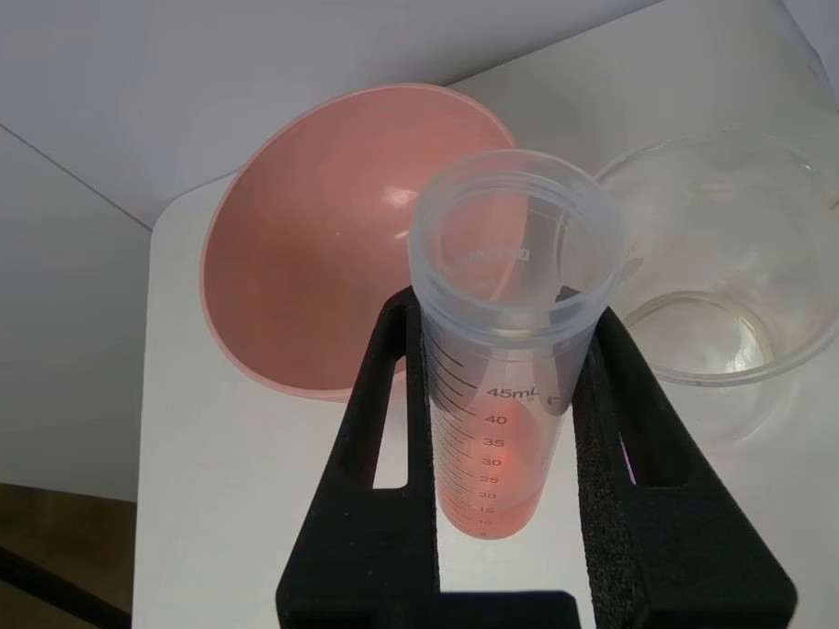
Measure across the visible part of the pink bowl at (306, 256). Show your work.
Real span ≈ 14.6 cm
Opposite edges: (238, 365), (425, 85)
Span in pixels = √((425 - 238)² + (365 - 85)²) = 337 px
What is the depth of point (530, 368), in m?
0.100
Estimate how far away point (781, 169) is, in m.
0.171
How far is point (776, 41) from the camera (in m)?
0.303
